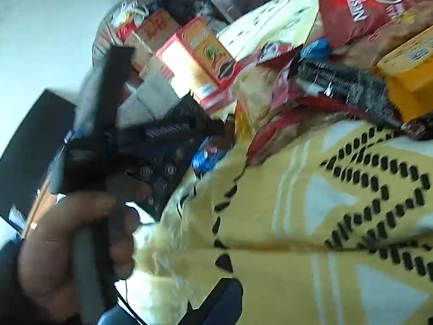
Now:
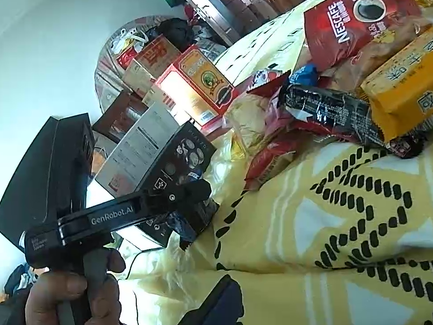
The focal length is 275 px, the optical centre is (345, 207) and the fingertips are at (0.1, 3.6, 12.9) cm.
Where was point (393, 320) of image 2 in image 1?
[406, 305]
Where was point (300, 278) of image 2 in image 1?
[306, 258]
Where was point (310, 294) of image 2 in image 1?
[317, 276]
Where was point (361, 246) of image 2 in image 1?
[377, 226]
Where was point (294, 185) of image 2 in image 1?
[302, 161]
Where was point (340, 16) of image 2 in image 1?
out of view
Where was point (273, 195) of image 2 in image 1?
[280, 169]
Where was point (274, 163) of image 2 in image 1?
[276, 139]
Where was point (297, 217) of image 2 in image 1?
[307, 193]
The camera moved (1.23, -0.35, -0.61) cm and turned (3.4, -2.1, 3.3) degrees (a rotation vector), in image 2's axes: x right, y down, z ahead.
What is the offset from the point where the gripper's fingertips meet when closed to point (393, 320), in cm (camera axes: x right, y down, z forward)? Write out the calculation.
In image 1: (406, 305)
Lens distortion: significant, but it mostly cancels in the depth
Without the rotation = (406, 305) rotated by (-3.4, 2.1, -3.3) degrees = (424, 321)
Shift in x = 424 − 393 = 31 px
Pixels from centre = 424 − 345 = 79 px
Depth = (focal length × move right − pixels from centre × move ahead) ÷ shift = (275 × 1.23 − 79 × (-0.61)) ÷ 31 = (338.25 − (-48.19)) ÷ 31 = 386.44 ÷ 31 = 12.5 cm
Right of the camera ≈ 2.4 cm
Down from the camera ≈ 5.5 cm
Offset = (right, down, depth) − fingertips = (2.4, 5.5, 12.5) − (0.1, 3.6, 12.9) = (2.3, 1.9, -0.4) cm
If I closed now, would that point be between the fingertips? maybe
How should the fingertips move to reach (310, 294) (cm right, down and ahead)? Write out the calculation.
In image 1: (317, 276)
Lens distortion: small
Without the rotation = (317, 276) rotated by (-3.4, 2.1, -3.3) degrees = (331, 295)
Shift in x = 331 − 310 = 21 px
Pixels from centre = 331 − 345 = -14 px
Depth = (focal length × move right − pixels from centre × move ahead) ÷ shift = (275 × 1.23 − (-14) × (-0.61)) ÷ 21 = (338.25 − 8.54) ÷ 21 = 329.71 ÷ 21 = 15.7 cm
Right of the camera ≈ -2.1 cm
Down from the camera ≈ 5.2 cm
Offset = (right, down, depth) − fingertips = (-2.1, 5.2, 15.7) − (0.1, 3.6, 12.9) = (-2.2, 1.6, 2.8) cm
If I closed now, would that point be between the fingertips? no
